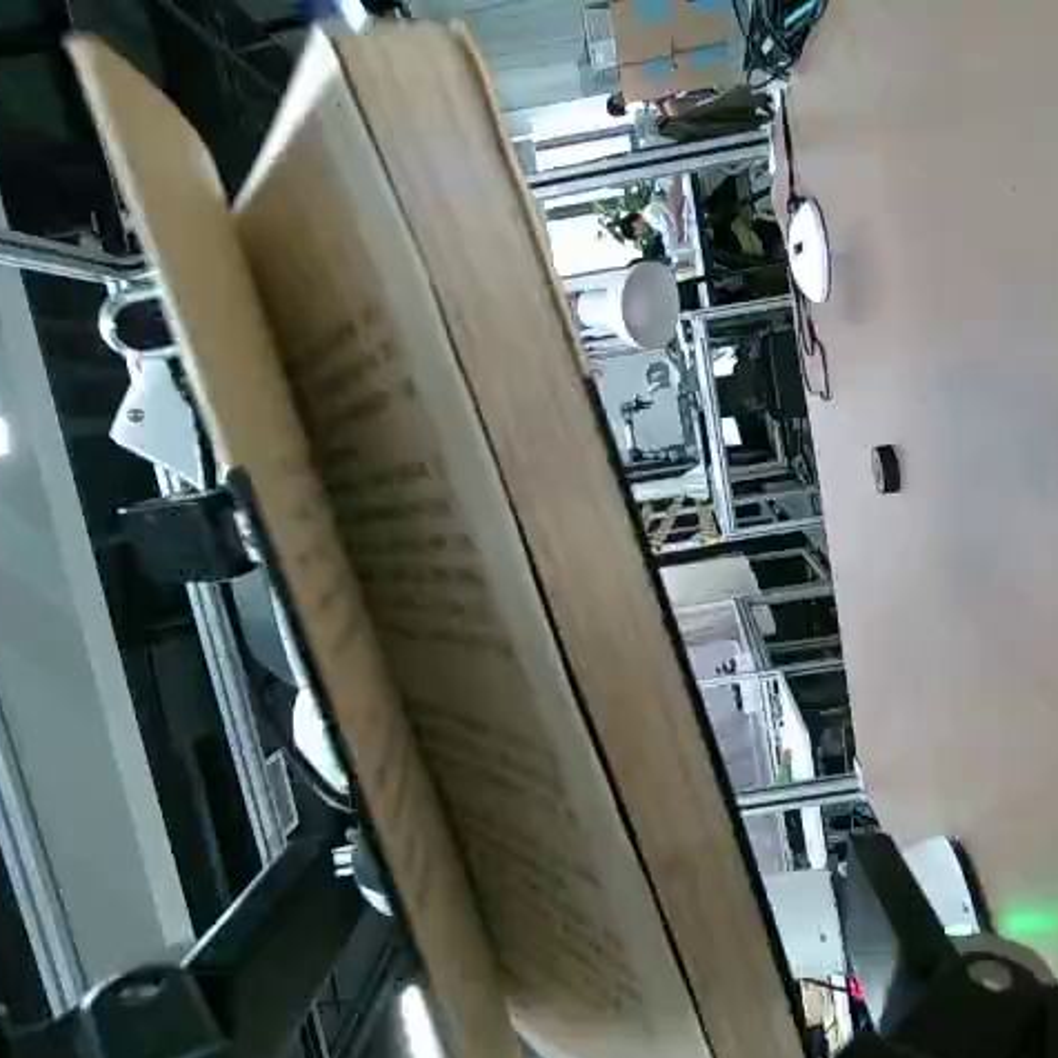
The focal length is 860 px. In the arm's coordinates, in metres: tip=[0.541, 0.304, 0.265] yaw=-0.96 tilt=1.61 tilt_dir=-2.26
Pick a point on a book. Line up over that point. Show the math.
Book: at (372, 323)
Spot straight below the gripper: (598, 838)
Offset right in the picture ≈ -0.095 m
Offset up in the picture ≈ -0.001 m
Picture right, in the arm's axes = (cos(yaw), sin(yaw)) = (cos(-0.96), sin(-0.96)) = (0.574, -0.819)
Picture up, in the arm's axes = (-sin(yaw), cos(yaw)) = (0.819, 0.574)
Move = offset right × picture right + offset up × picture up = -0.095 × (0.574, -0.819) + (-0.001) × (0.819, 0.574) = (-0.055, 0.077) m
New position = tip + move = (0.541, 0.304) + (-0.055, 0.077) = (0.486, 0.381) m
Distance to move = √((-0.055)² + 0.077²) = 0.095 m
Already lined up (within 0.02 m)? 0.095 ≥ 0.02, so no
